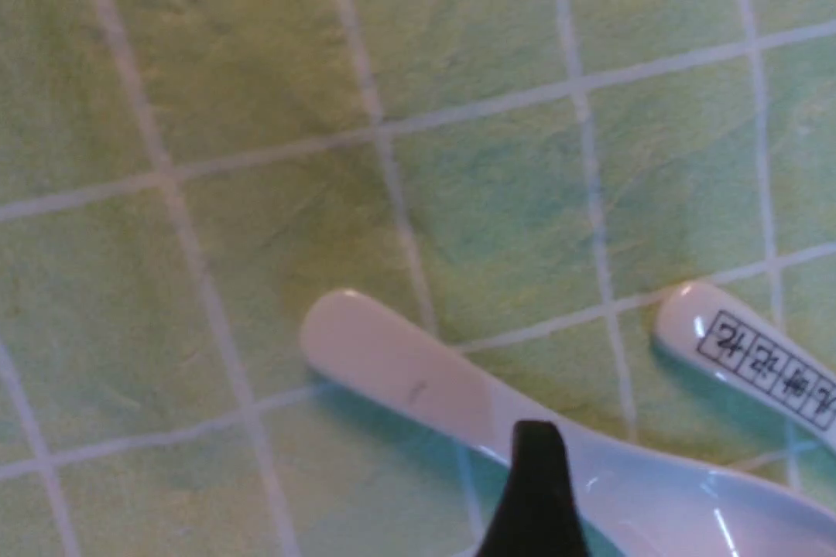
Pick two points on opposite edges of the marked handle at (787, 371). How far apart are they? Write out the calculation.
Actual size ≈ 1.5 cm
Edge pixels: (767, 406), (801, 349)
Size in the image = sqrt((801 - 767)^2 + (406 - 349)^2) = 66 px
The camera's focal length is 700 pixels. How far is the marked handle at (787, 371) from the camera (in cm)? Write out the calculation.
Distance from the camera = focal length * actual size / size in the image = 700 * 1.5 / 66 = 15.9 cm
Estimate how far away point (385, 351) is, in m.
0.14
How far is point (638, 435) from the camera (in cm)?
16.0
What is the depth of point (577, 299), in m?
0.15
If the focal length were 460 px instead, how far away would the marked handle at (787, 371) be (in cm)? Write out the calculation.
Distance from the camera = focal length * actual size / size in the image = 460 * 1.5 / 66 = 10.5 cm
